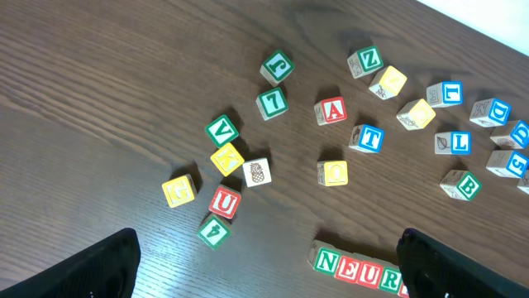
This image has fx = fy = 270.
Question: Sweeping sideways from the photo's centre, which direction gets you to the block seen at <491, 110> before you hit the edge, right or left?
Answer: right

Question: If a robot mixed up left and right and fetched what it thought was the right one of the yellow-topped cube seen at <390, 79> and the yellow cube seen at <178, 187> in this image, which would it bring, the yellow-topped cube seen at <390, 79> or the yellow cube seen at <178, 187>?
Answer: the yellow cube

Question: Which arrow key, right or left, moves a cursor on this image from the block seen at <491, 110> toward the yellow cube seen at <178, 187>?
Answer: left

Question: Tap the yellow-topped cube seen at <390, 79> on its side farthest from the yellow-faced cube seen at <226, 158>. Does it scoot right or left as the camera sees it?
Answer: left

